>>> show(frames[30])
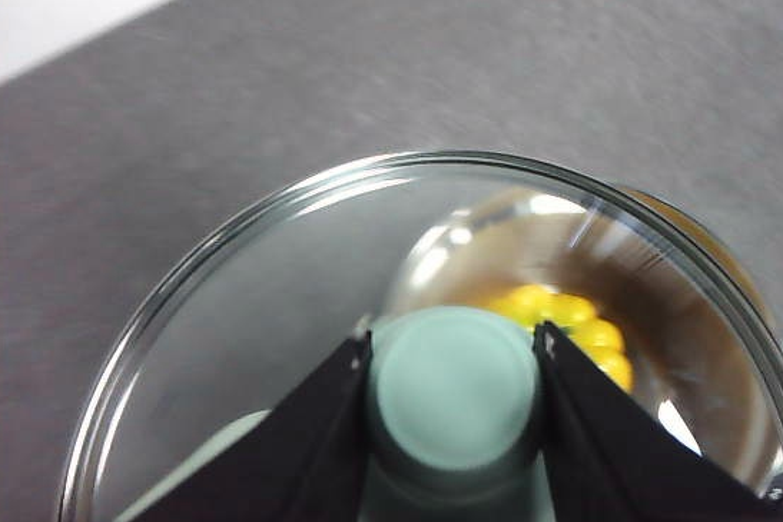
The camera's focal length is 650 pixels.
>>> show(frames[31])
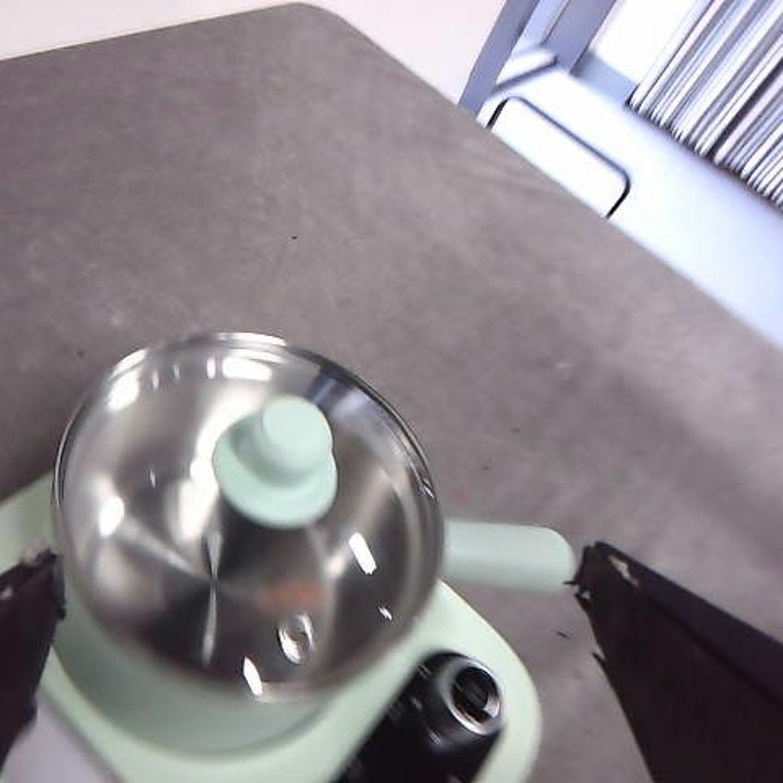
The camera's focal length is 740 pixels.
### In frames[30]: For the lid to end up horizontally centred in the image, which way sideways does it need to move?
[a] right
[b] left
b

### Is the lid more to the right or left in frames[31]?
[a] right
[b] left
b

